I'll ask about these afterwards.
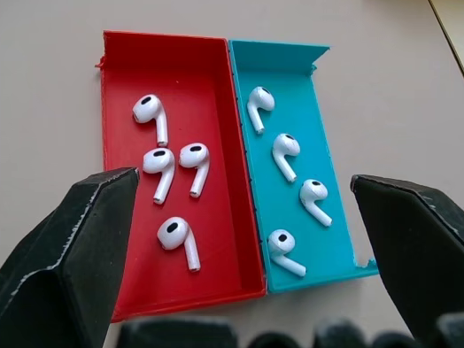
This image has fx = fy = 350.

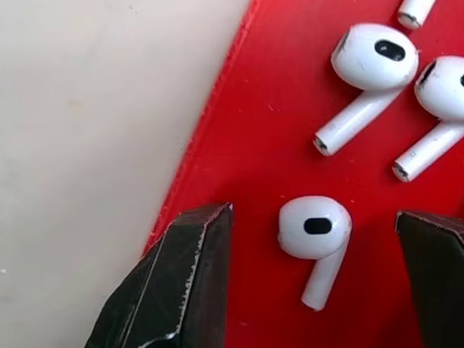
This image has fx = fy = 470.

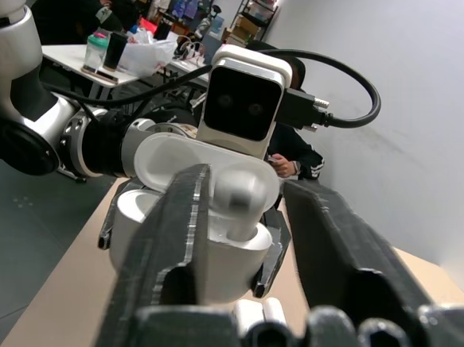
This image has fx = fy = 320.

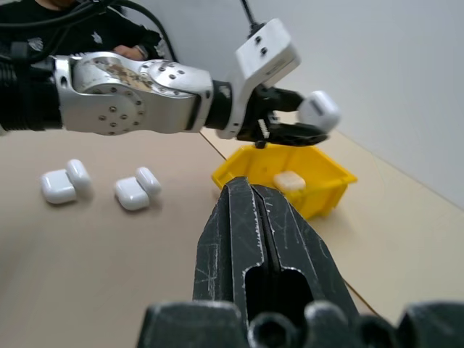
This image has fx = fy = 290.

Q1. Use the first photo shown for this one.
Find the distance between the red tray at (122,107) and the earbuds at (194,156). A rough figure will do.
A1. 53 mm.

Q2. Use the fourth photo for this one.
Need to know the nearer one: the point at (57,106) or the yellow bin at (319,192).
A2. The point at (57,106).

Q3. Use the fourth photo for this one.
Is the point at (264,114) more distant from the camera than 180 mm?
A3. Yes.

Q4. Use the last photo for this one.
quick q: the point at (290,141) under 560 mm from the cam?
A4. Yes.

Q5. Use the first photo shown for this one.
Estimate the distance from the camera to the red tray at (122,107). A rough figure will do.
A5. 203 mm.

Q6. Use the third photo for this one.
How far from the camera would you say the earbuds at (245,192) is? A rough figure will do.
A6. 108 mm.

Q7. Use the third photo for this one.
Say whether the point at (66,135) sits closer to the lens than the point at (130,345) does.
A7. No.

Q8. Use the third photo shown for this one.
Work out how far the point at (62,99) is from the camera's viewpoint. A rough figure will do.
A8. 291 mm.

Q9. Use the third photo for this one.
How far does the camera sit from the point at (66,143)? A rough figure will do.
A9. 283 mm.

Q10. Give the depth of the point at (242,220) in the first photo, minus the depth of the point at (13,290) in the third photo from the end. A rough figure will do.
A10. 75 mm.

